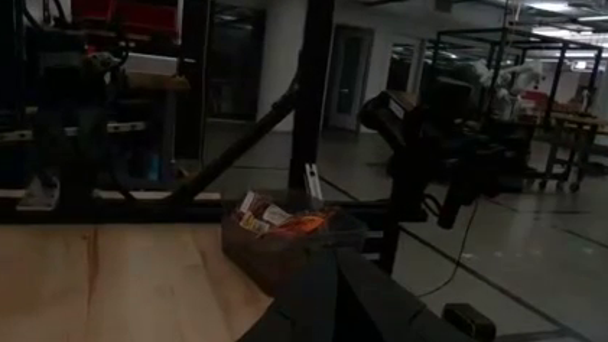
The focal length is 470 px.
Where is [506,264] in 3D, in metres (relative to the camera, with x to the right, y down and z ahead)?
(1.316, 0.614, 3.043)

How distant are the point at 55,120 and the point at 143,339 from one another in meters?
0.26

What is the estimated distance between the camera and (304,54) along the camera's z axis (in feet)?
2.78

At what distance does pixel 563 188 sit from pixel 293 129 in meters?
5.40

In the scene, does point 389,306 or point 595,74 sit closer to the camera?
point 389,306

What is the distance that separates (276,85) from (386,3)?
1.54 metres

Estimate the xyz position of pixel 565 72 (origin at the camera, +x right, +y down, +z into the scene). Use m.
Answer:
(2.690, -1.007, 4.895)

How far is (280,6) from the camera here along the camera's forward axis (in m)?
5.38

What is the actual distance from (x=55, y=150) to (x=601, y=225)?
15.684ft

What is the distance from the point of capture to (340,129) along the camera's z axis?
5.46m

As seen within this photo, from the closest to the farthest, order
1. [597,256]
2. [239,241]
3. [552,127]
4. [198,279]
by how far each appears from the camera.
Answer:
[198,279], [239,241], [597,256], [552,127]

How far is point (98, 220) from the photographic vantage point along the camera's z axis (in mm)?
696

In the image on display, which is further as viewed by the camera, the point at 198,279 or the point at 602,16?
the point at 602,16

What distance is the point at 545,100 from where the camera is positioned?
4.68m

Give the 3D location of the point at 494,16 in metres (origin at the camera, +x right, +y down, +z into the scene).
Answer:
(2.215, -1.794, 5.553)

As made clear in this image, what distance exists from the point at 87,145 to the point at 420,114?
62.6 centimetres

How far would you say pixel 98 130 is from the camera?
0.54 meters

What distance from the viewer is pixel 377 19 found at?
5.36 metres

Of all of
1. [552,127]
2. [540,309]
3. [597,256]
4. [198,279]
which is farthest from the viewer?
[552,127]

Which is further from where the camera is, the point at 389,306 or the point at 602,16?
the point at 602,16

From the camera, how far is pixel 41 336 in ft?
1.31

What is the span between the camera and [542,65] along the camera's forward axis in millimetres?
4676

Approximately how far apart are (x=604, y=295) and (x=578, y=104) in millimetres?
2883
